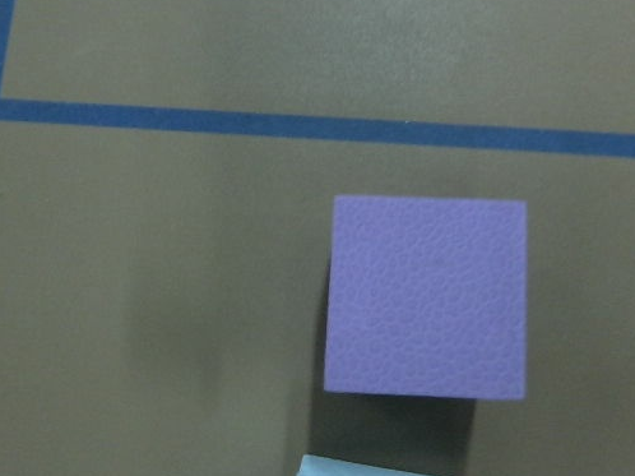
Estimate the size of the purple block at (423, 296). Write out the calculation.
Physical size ≈ 6.1 cm
Edge pixels: (329, 294), (525, 300)
Size in pixels = √((525 − 329)² + (300 − 294)²) = 196 px
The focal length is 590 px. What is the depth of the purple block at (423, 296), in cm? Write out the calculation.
Distance from the camera = focal length × physical size ÷ size in pixels = 590 × 6.1 ÷ 196 = 18.4 cm
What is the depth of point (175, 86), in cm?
26.1
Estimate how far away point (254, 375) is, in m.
0.24
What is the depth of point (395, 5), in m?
0.26
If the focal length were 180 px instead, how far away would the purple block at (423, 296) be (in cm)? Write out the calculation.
Distance from the camera = focal length × physical size ÷ size in pixels = 180 × 6.1 ÷ 196 = 5.6 cm
